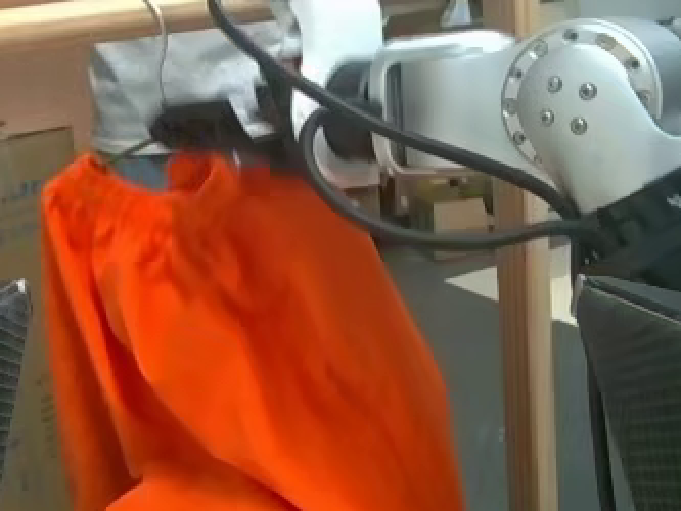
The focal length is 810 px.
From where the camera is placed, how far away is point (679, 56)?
11.39 inches

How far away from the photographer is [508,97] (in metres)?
0.31

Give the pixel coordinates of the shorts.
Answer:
(250, 413)

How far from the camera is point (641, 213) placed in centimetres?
28.1

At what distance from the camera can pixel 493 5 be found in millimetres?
520

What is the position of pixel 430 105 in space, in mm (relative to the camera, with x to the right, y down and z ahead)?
(36, -62, 337)

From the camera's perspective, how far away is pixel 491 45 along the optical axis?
0.33 meters

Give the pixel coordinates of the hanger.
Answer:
(162,62)

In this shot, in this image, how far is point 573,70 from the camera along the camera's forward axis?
0.949ft

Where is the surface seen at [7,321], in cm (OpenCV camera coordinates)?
(-3.9, 0.8, 9.1)

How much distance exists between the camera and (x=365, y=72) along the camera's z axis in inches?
14.64

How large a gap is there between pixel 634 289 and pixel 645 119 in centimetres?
18.9

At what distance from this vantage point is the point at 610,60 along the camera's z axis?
28.3cm

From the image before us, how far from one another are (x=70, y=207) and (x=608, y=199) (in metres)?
0.36

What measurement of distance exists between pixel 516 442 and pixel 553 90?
0.42m
